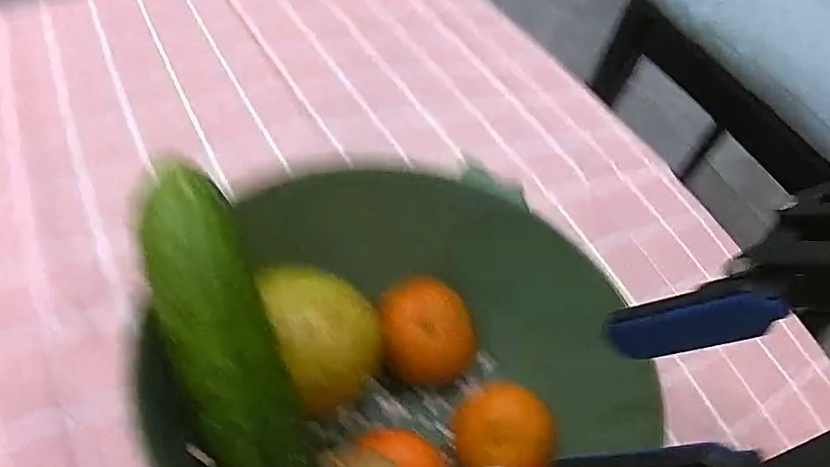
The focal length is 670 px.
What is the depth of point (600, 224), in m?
0.42
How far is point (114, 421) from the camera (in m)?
0.27
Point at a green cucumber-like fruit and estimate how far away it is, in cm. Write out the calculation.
Position in the image: (210, 315)
Opposite edges: (167, 354), (268, 319)
Span in pixels = √((268 − 167)² + (354 − 319)²) = 107 px
Physical span ≈ 3.5 cm
Depth = focal length × physical span / span in pixels = 670 × 3.5 / 107 = 21.9 cm
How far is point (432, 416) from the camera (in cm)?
30.9
